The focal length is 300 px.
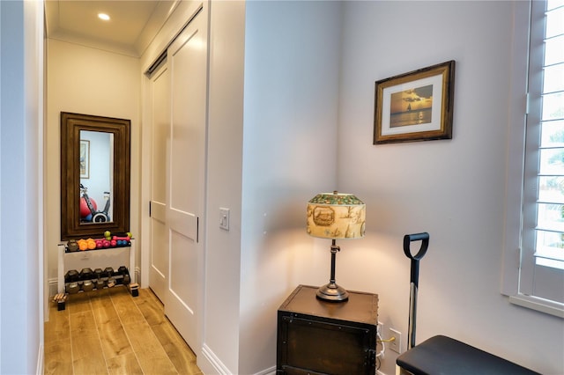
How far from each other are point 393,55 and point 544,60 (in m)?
0.72

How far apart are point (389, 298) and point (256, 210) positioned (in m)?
0.94

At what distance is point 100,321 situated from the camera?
260 centimetres

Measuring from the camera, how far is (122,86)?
11.2ft

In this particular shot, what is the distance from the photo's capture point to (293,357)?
1.43m

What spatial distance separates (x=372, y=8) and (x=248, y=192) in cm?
137

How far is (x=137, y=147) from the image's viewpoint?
11.4 feet

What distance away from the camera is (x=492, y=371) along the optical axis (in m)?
1.10

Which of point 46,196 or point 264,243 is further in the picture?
point 46,196

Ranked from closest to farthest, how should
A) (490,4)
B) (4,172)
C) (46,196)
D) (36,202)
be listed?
(4,172) < (490,4) < (36,202) < (46,196)

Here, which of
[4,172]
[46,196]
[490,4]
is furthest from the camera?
[46,196]

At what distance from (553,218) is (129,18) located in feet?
11.3

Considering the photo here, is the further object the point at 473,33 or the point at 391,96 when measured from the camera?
the point at 391,96

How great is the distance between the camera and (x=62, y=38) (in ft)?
10.1

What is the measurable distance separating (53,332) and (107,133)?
201cm

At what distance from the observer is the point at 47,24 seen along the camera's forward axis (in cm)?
271

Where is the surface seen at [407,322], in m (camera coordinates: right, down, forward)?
(0.69, 0.75, 1.64)

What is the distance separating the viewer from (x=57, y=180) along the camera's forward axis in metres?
3.09

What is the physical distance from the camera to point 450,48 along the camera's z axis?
4.85ft

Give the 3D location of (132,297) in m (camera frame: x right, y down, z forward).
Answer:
(-1.57, 1.16, 3.13)

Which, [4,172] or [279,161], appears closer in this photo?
[4,172]

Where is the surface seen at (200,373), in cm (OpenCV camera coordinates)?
(-54, 122, 195)

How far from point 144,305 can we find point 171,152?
5.16ft
